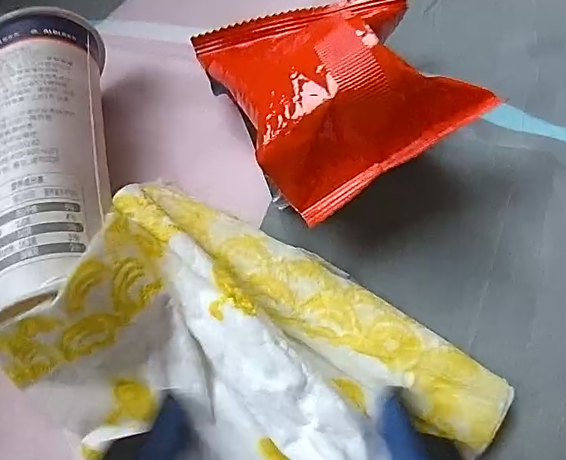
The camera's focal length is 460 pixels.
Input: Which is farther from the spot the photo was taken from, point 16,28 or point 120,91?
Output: point 120,91
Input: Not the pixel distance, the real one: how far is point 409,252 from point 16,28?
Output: 154 millimeters
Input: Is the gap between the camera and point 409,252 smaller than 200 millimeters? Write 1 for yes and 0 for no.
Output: 1
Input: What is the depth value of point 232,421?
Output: 102 millimeters
